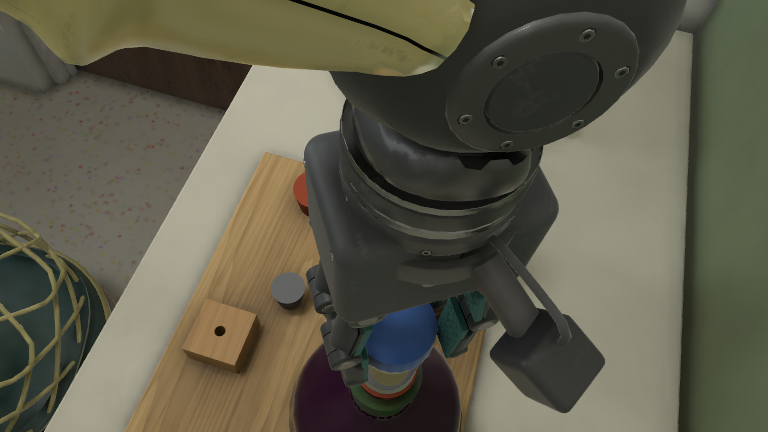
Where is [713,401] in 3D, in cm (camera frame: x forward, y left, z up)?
(62.9, -35.1, -19.8)

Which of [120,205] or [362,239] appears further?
[120,205]

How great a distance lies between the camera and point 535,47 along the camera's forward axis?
0.10 m

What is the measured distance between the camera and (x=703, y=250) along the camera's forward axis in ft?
2.47

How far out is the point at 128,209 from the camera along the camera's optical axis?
163.9 centimetres

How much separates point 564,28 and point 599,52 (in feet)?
0.04

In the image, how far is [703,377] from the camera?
0.66 m

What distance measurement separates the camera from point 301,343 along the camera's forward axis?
2.197 ft

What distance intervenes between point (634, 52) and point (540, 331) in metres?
0.11

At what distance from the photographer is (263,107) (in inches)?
33.70

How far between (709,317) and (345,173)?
650 mm

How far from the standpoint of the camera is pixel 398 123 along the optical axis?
124 millimetres

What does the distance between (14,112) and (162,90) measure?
0.44m

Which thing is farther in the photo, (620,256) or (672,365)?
(620,256)

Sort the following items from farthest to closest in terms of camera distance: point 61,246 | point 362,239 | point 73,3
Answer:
point 61,246 > point 362,239 > point 73,3

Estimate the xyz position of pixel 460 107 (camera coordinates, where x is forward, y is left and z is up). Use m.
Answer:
(0.110, -0.014, 0.020)

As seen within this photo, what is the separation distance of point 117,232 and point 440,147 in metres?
1.64

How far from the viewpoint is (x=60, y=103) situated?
1.81 metres

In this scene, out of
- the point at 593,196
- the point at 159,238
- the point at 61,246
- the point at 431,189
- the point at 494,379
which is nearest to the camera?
the point at 431,189

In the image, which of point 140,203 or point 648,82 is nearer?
point 648,82

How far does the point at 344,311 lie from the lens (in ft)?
0.72

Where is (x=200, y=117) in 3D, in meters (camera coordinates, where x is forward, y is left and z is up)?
(1.815, 0.564, 0.303)

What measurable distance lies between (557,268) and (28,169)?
1.56m
